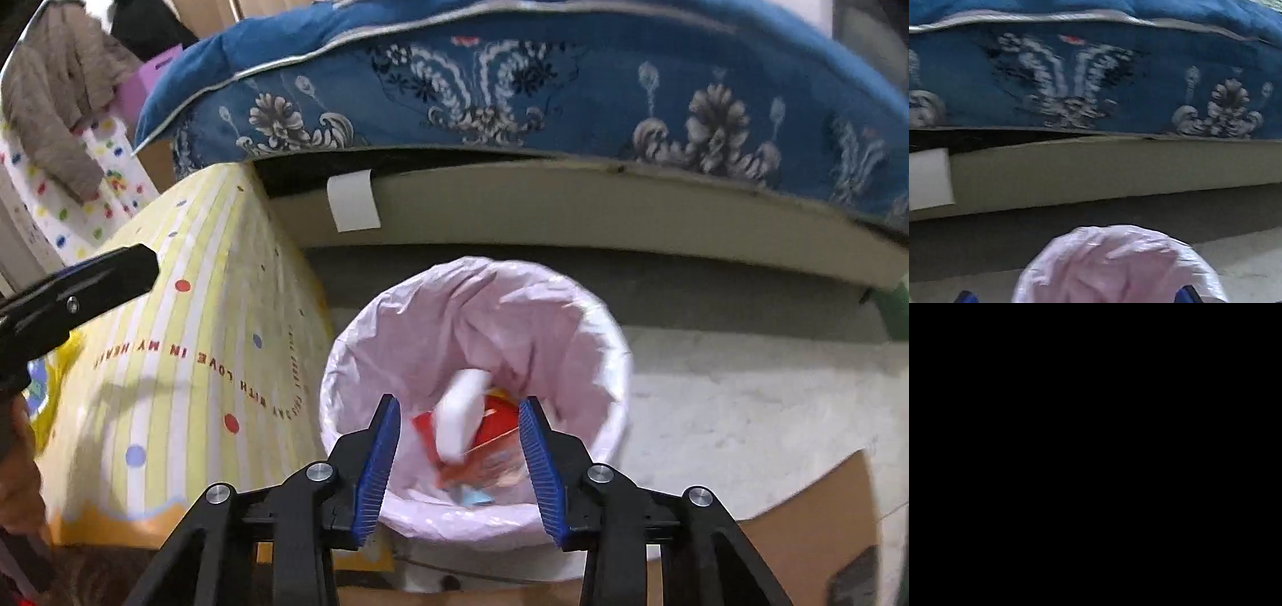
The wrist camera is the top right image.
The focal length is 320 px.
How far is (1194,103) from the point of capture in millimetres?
527

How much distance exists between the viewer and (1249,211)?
923mm

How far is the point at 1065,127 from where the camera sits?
486 mm

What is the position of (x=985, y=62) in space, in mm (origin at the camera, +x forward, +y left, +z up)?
(379, 136, 118)

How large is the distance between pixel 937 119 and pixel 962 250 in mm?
359

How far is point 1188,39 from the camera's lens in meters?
0.448

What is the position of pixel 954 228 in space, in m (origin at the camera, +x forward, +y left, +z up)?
(0.683, 0.333, -0.172)

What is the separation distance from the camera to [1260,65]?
51.4 cm

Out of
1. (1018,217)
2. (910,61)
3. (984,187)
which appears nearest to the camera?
(910,61)

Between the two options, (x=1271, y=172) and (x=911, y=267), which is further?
(x=1271, y=172)

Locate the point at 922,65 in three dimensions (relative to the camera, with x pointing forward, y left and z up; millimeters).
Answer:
(349, 211, 118)

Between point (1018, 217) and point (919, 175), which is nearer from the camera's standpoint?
point (919, 175)

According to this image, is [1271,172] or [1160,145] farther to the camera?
[1271,172]

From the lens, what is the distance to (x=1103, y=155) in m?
0.583

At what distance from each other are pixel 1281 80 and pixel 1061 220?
59.5 centimetres

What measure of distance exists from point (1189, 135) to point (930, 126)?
1.441ft

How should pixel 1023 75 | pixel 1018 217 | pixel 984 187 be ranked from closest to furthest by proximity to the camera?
pixel 1023 75 → pixel 984 187 → pixel 1018 217

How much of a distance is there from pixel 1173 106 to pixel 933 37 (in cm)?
37.5

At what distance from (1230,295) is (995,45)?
0.712m

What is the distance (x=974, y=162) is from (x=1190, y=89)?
14.65 inches

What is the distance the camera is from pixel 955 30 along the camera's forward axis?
1.115 ft

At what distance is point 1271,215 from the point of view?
36.63 inches

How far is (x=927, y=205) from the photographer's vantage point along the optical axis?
18.62 inches
